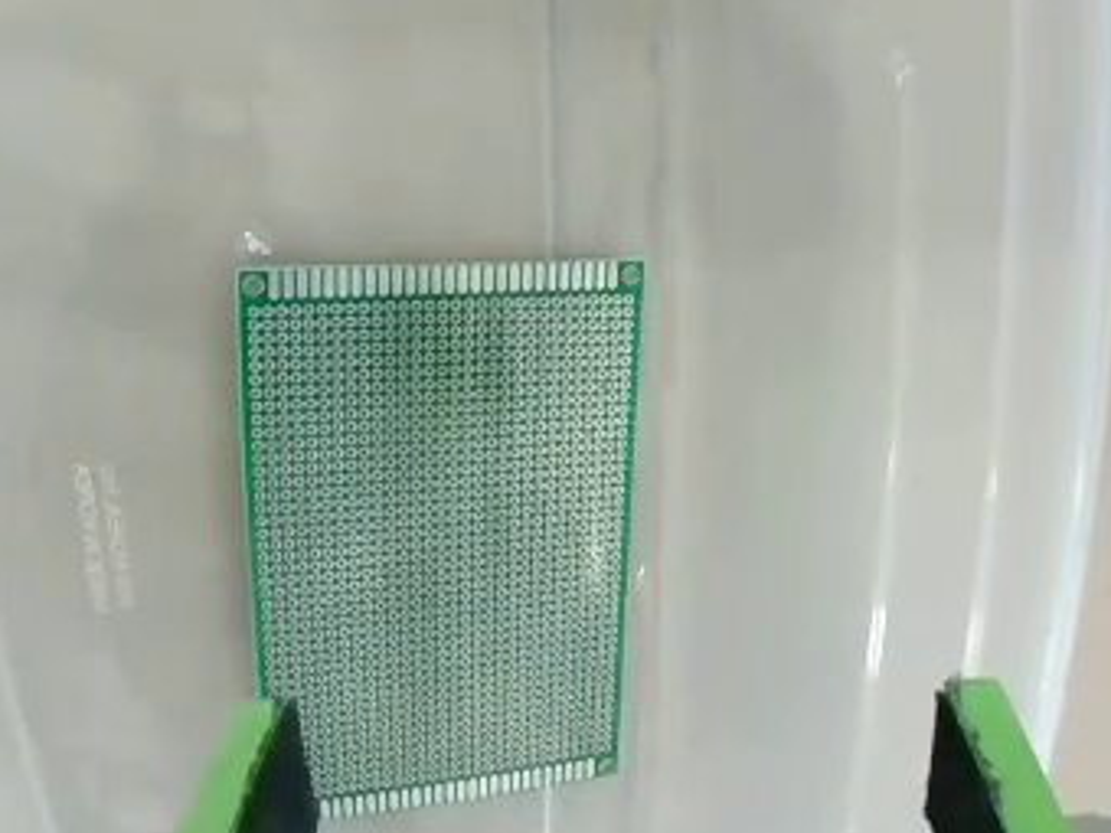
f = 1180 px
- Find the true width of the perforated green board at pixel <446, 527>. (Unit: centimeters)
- Probably around 8.1 centimeters.
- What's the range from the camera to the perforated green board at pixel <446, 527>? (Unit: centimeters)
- I'd say 23.6 centimeters.
